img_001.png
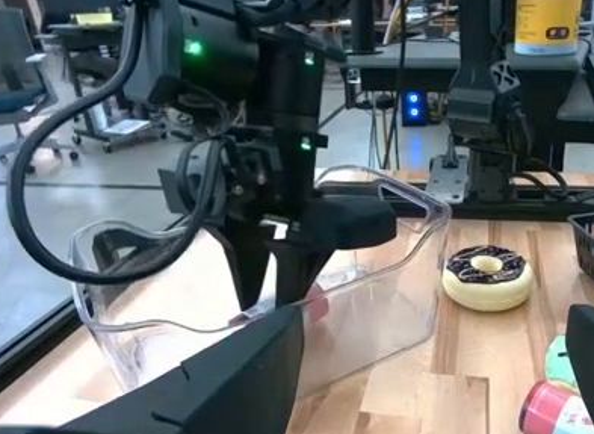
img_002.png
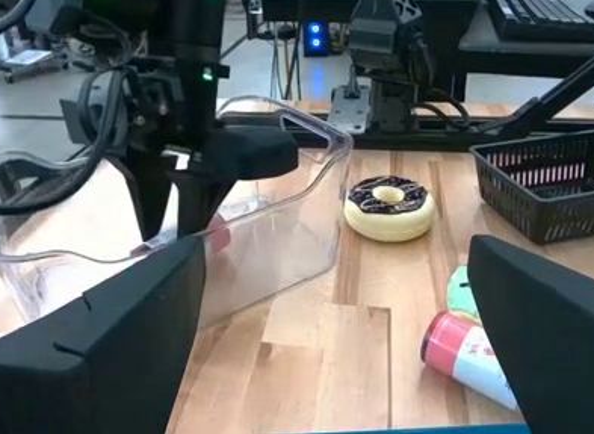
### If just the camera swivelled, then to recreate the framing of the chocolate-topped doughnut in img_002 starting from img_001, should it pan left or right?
right

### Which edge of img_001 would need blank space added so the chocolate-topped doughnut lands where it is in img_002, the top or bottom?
bottom

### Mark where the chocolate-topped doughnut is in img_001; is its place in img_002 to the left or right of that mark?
left

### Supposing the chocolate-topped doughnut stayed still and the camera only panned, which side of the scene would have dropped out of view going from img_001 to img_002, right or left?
left

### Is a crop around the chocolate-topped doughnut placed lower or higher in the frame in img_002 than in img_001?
higher

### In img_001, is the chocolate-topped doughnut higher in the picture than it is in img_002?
no

